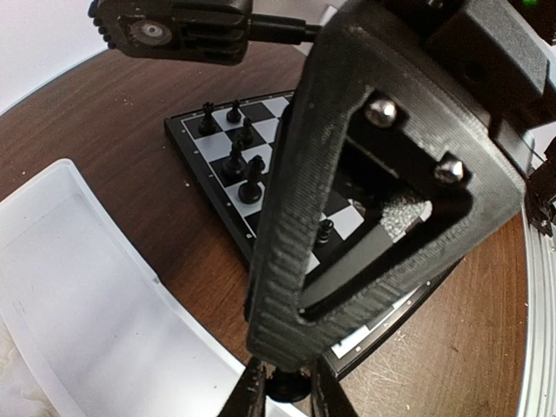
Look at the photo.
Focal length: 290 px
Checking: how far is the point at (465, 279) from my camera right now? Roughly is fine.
roughly 11 inches
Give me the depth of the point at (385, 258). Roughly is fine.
roughly 3 inches
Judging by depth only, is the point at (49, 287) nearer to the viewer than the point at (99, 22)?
nope
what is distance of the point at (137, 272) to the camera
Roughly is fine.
roughly 8 inches
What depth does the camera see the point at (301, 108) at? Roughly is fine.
roughly 2 inches
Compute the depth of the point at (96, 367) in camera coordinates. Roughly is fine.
roughly 6 inches
